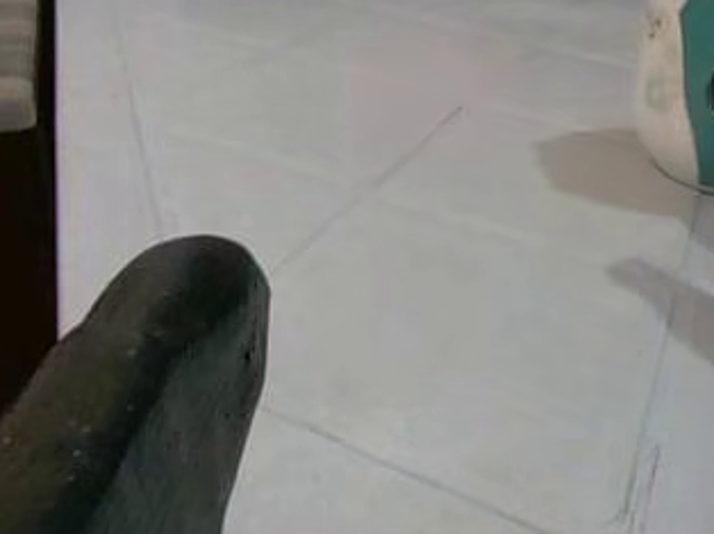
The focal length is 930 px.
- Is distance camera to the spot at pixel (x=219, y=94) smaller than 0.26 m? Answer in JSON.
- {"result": false}
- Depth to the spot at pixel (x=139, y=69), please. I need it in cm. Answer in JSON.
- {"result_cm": 42.6}
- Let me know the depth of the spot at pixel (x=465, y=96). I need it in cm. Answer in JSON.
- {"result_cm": 41.0}
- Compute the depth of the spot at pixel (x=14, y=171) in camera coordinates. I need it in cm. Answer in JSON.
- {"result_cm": 41.7}
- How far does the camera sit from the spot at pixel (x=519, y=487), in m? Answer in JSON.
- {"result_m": 0.193}
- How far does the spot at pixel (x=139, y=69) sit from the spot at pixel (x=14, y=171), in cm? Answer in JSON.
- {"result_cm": 6.8}
